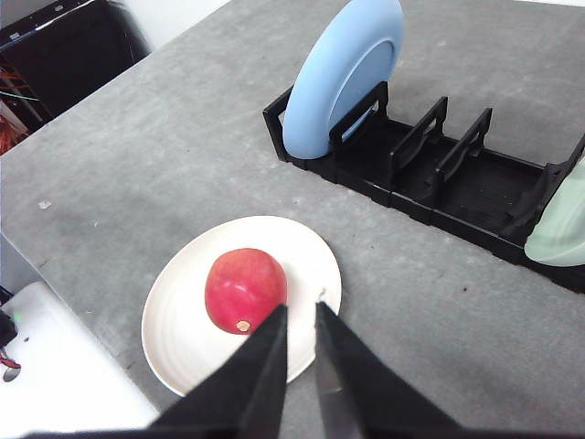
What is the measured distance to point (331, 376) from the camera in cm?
9.0

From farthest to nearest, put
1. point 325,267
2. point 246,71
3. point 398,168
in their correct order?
point 246,71
point 398,168
point 325,267

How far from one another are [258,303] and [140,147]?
0.410m

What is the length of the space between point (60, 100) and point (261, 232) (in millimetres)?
1400

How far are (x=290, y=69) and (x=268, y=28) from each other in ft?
0.576

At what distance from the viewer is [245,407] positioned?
72 millimetres

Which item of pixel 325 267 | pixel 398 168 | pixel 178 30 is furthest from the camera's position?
pixel 178 30

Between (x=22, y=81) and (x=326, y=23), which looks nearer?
(x=326, y=23)

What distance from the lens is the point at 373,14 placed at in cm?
39.2

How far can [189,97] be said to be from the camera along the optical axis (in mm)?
716

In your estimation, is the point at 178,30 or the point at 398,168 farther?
the point at 178,30

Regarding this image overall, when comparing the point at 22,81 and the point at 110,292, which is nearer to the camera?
the point at 110,292

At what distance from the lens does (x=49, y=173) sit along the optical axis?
663mm

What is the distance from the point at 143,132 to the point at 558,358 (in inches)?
24.82

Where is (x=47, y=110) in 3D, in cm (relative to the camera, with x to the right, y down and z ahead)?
(-91.7, -39.2, 150.3)

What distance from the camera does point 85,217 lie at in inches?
22.58

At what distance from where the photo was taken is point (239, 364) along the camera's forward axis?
0.088 m

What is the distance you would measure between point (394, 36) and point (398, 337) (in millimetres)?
305

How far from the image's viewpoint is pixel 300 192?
1.683 feet

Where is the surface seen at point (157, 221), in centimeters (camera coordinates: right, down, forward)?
(-18.5, 0.4, 53.5)

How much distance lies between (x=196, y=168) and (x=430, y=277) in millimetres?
356

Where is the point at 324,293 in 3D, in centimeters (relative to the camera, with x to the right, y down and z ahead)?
(2.4, 7.3, 40.2)

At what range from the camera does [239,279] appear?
356 mm
